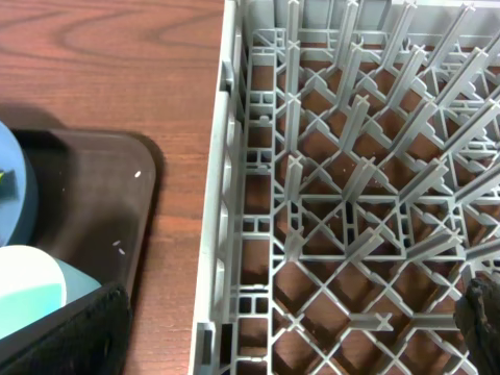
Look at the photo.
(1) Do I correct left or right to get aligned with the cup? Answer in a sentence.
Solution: I'd say left.
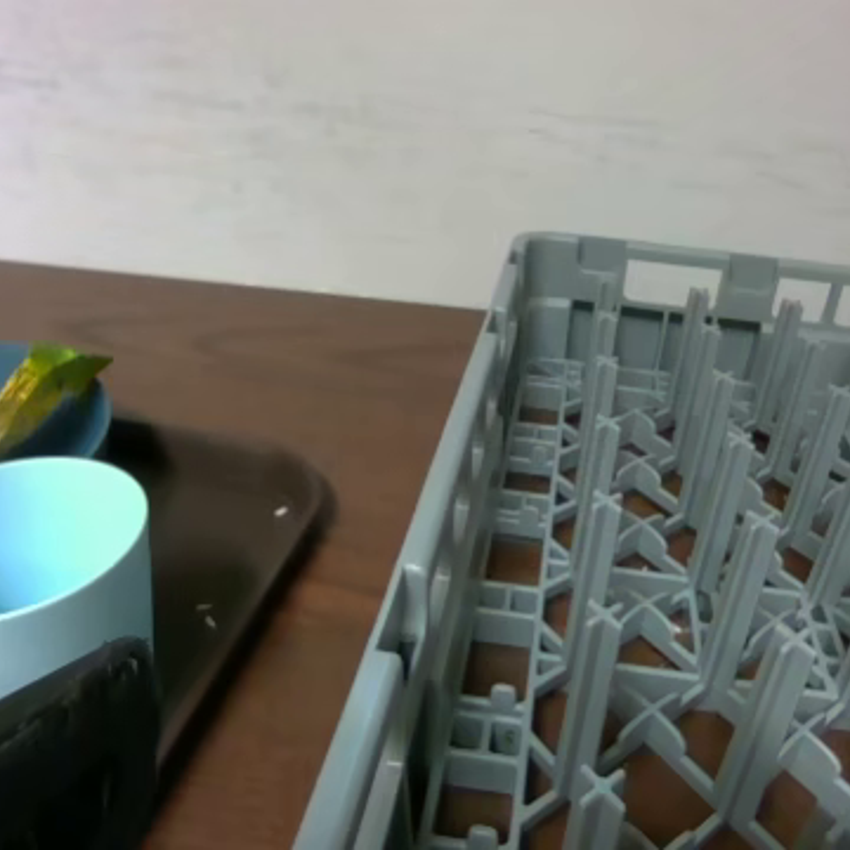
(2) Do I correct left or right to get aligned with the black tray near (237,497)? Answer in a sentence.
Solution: I'd say left.
